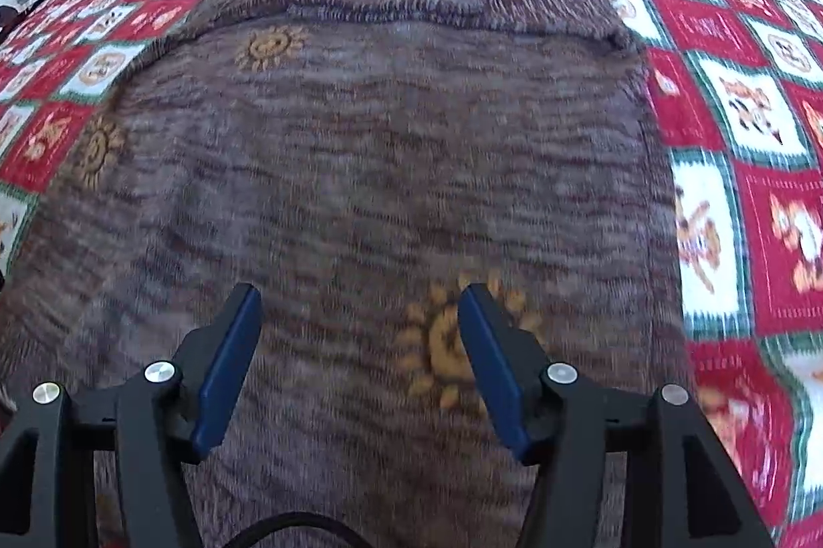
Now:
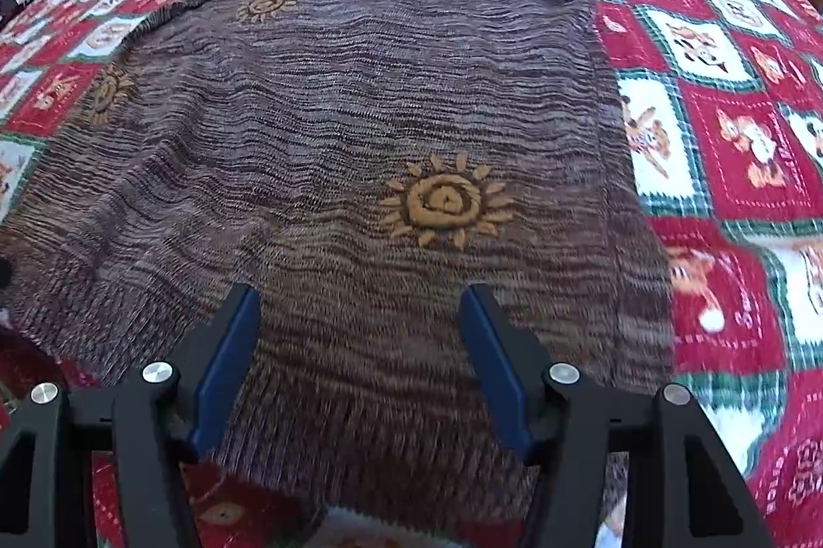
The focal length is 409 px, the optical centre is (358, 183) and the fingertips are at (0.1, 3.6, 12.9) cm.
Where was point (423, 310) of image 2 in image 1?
[440, 487]
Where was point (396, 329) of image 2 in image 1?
[411, 507]
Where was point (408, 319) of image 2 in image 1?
[424, 496]
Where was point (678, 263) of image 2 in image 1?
[713, 420]
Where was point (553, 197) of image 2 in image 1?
[593, 336]
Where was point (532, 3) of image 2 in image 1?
[577, 56]
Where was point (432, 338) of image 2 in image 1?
[447, 517]
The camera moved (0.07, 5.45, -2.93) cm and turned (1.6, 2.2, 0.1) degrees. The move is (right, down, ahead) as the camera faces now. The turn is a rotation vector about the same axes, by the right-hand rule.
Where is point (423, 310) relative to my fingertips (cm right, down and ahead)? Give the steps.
In image 1: (440, 487)
Lens distortion: too large to triangulate
Depth ≈ 12.6 cm
Right of the camera ≈ 2.1 cm
Down from the camera ≈ 4.1 cm
Offset = (right, down, depth) - fingertips = (2.1, 4.1, 12.6) - (0.1, 3.6, 12.9) = (2.0, 0.5, -0.3) cm
Between the fingers? yes
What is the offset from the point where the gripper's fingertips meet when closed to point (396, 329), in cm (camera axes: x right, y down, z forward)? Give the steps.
In image 1: (411, 507)
Lens distortion: too large to triangulate
Depth ≈ 12.3 cm
Right of the camera ≈ 1.2 cm
Down from the camera ≈ 4.6 cm
Offset = (right, down, depth) - fingertips = (1.2, 4.6, 12.3) - (0.1, 3.6, 12.9) = (1.1, 1.0, -0.6) cm
Between the fingers? yes
